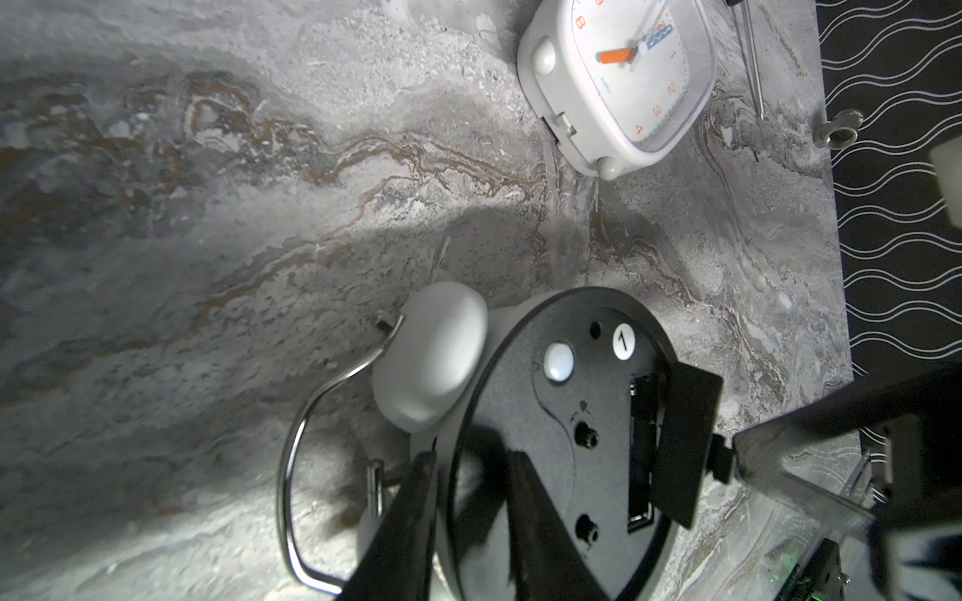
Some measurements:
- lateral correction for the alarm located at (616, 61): right
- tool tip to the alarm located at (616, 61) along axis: 117 mm
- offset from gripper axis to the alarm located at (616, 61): right 65 mm, up 104 mm
